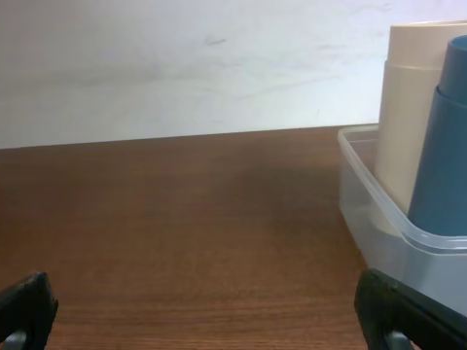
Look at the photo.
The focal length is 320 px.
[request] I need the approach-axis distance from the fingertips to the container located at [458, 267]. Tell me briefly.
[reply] Roughly 3.9 inches ahead of the tips.
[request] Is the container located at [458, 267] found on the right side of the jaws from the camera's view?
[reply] Yes
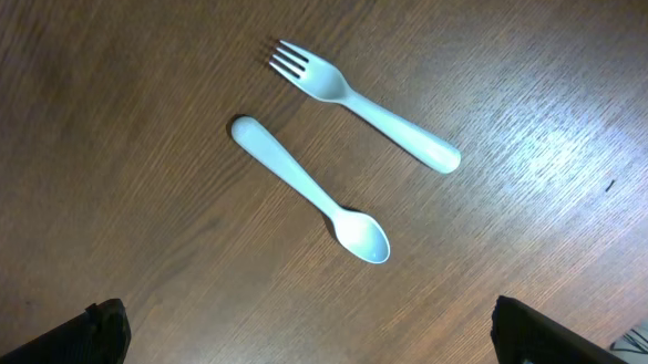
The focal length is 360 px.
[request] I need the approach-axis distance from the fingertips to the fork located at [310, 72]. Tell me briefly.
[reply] Roughly 7.5 inches ahead of the tips.
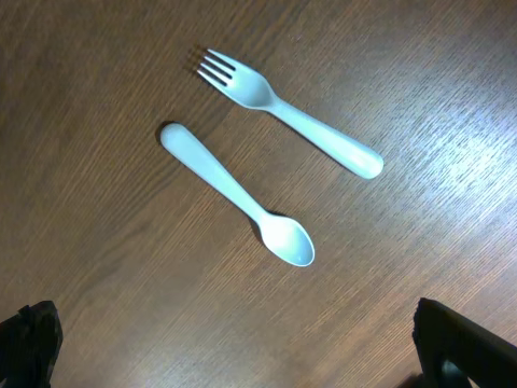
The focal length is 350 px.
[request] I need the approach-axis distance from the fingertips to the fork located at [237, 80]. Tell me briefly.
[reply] Roughly 7.5 inches ahead of the tips.
